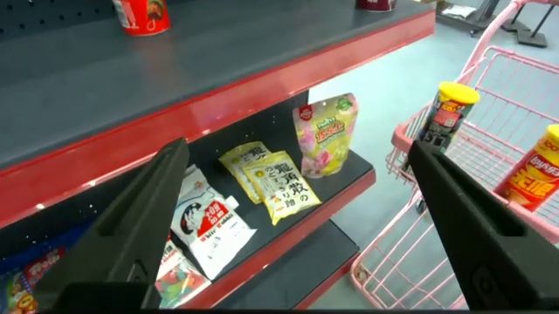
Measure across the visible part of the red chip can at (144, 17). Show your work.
True span ≈ 6.5 cm
Opposite edges: (119, 17), (169, 17)
Span in pixels = 169 - 119 = 50 px
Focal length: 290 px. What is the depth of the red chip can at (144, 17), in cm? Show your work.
Distance = focal length · true span / span in pixels = 290 · 6.5 / 50 = 37.7 cm
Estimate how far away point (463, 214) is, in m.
0.095
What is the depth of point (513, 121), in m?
1.818
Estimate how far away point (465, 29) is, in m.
2.838
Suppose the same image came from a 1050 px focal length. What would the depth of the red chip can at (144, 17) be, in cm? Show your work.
Distance = focal length · true span / span in pixels = 1050 · 6.5 / 50 = 136.5 cm
